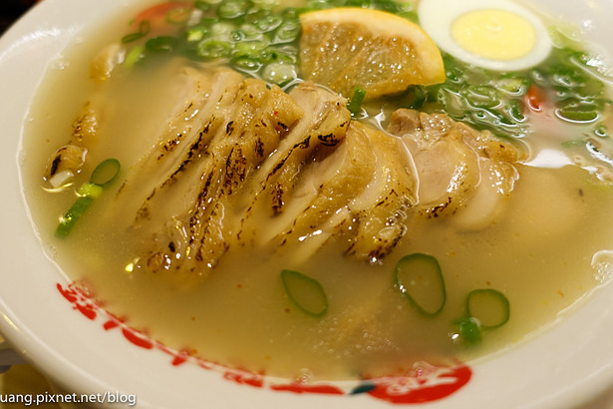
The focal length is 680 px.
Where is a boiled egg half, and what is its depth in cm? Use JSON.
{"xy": [483, 29], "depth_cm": 24.3}
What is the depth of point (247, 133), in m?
0.18
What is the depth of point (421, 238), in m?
0.18
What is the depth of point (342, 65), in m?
0.22
